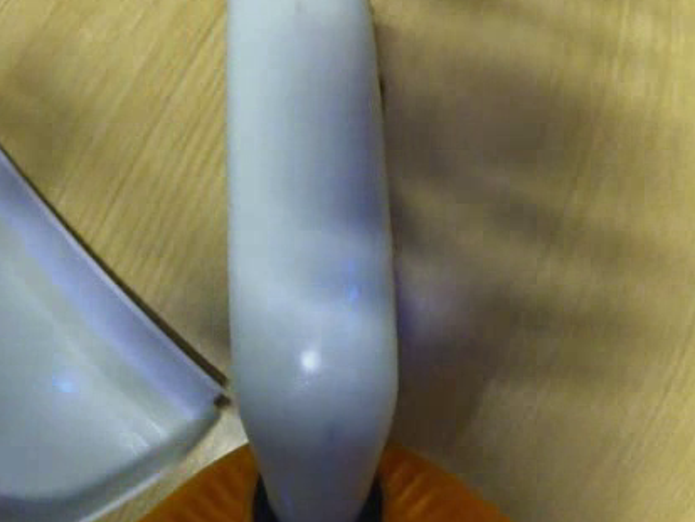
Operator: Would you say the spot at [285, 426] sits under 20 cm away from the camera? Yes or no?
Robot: yes
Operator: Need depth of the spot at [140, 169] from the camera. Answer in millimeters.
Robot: 195 mm
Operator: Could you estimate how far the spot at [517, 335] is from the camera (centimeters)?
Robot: 18.1 cm
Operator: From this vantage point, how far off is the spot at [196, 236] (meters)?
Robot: 0.192 m
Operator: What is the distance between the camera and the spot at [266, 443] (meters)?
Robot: 0.109 m
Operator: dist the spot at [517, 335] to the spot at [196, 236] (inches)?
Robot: 4.8 in
